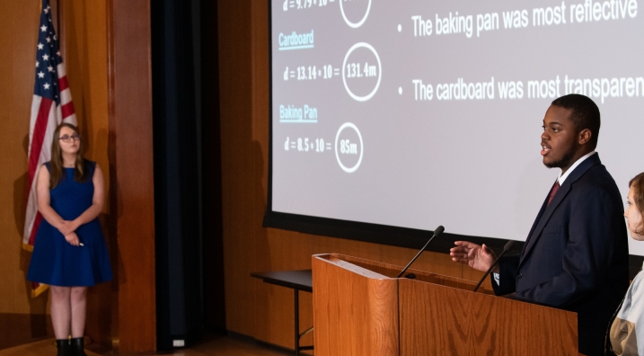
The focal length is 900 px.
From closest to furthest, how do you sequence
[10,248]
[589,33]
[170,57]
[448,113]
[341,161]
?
1. [589,33]
2. [448,113]
3. [341,161]
4. [170,57]
5. [10,248]

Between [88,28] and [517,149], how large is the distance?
13.7 feet

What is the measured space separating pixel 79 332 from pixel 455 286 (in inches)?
163

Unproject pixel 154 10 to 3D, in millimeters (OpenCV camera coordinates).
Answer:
(-1180, -1183, 6386)

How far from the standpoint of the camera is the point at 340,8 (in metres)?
5.38

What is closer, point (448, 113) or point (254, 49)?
point (448, 113)

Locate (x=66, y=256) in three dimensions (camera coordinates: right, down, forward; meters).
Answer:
(-1.70, 0.52, 5.99)

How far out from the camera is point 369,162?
5.21 meters

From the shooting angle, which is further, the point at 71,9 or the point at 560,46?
the point at 71,9

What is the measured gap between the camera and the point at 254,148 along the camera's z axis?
657 centimetres

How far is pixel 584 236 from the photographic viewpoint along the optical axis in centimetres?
247

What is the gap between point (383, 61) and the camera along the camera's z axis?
5063mm

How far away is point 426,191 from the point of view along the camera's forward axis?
188 inches

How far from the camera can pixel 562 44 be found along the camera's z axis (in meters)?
3.96

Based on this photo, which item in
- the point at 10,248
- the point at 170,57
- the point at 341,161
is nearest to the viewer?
the point at 341,161

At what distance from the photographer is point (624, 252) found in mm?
2537

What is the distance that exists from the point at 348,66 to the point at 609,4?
189 centimetres

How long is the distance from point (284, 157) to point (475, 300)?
381 cm

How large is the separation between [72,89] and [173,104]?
140cm

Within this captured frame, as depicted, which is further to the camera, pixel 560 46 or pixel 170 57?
pixel 170 57

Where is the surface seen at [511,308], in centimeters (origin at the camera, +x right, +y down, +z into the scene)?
(47, 32, 222)

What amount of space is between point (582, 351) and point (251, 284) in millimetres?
4353

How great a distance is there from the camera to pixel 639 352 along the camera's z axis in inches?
87.0
